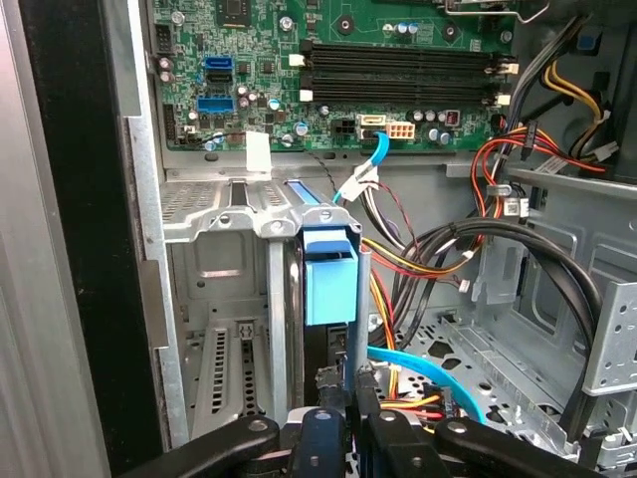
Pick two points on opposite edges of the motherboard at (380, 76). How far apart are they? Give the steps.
True span: about 23.7 cm
Edge pixels: (157, 76), (507, 76)
Span in the image = 507 - 157 = 350 px
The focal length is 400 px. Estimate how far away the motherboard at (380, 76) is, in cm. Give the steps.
Depth = focal length * true span / span in the image = 400 * 23.7 / 350 = 27.1 cm
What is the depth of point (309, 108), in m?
0.27
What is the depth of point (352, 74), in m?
0.26
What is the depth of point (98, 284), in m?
0.12
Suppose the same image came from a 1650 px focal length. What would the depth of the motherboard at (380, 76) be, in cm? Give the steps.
Depth = focal length * true span / span in the image = 1650 * 23.7 / 350 = 111.7 cm
